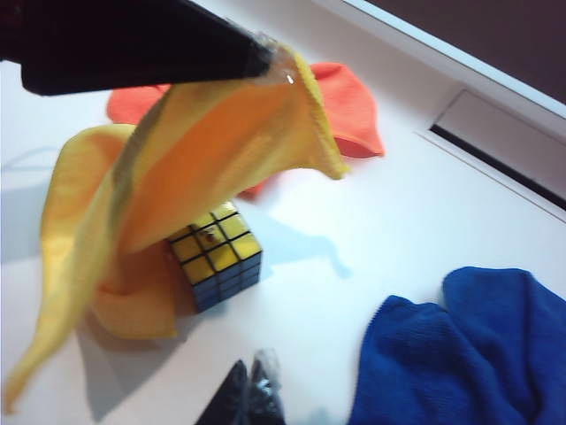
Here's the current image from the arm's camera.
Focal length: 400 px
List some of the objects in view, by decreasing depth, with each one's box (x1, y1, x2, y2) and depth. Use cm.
- orange cloth: [310, 63, 385, 158]; 42.4 cm
- blue cloth: [349, 267, 566, 425]; 30.6 cm
- rubik's cube: [167, 202, 262, 313]; 28.9 cm

